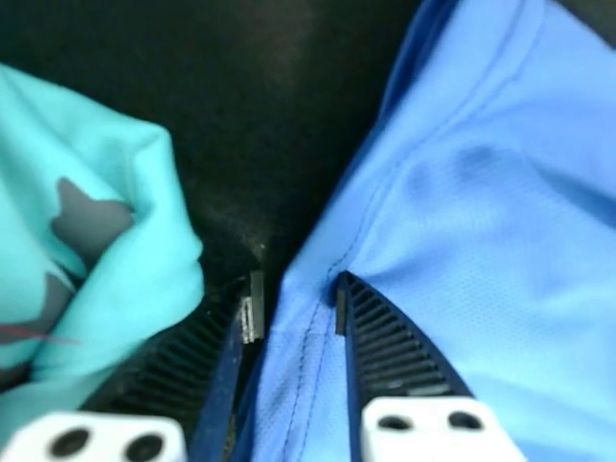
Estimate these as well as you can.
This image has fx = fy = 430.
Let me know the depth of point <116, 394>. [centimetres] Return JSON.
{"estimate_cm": 8.1}
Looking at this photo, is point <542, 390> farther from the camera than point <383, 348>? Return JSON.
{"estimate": true}
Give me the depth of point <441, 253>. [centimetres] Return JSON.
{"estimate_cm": 14.0}
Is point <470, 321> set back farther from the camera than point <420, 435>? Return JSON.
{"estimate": true}
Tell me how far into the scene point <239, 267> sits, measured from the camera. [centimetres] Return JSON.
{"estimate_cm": 15.1}
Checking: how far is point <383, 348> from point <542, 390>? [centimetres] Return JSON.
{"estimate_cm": 9.0}
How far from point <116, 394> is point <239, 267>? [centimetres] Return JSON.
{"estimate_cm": 7.3}
